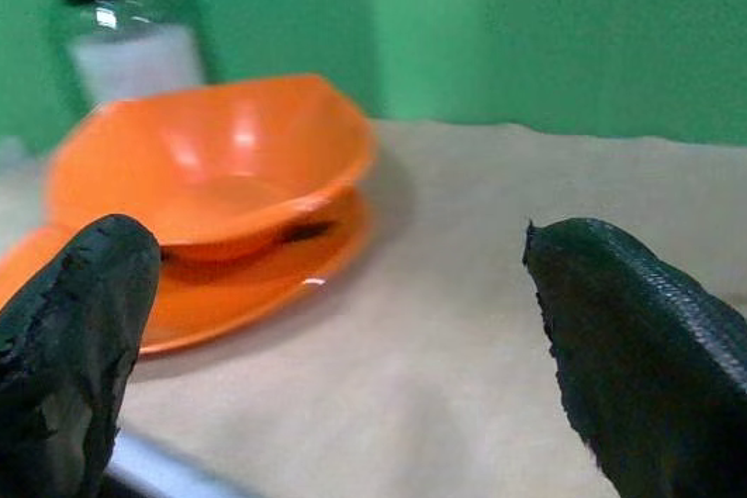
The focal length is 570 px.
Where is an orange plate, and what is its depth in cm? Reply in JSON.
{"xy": [215, 166], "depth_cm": 39.6}
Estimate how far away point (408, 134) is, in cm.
44.9
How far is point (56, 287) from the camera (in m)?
0.070
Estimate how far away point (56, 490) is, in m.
0.065
